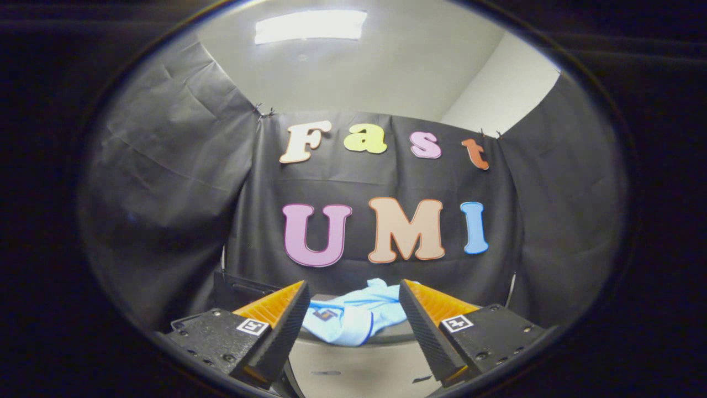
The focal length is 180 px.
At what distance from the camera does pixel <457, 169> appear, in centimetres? 85.8 cm.
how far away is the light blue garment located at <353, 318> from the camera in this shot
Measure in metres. 0.213 m.
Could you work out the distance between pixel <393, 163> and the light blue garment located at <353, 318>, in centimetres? 79.1 cm.
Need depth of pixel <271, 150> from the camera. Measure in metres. 0.877 m.
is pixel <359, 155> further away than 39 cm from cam Yes.
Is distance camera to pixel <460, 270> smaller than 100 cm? Yes.
